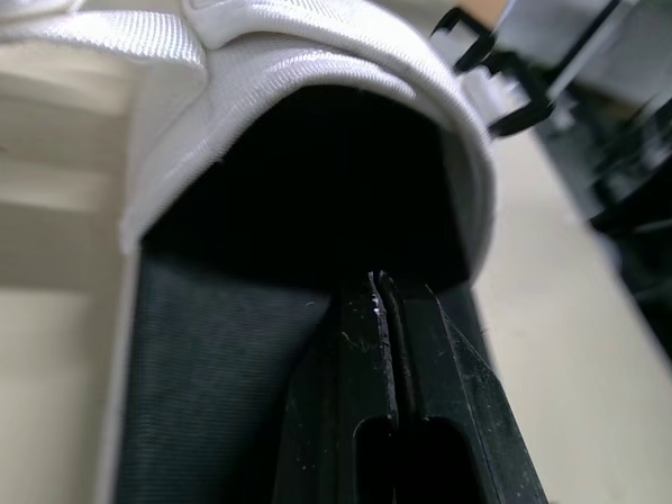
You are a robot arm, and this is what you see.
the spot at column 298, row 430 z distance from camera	6.0 cm
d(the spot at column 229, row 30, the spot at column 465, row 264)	7.7 cm
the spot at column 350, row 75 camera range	8.5 cm
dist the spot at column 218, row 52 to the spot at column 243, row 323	5.9 cm
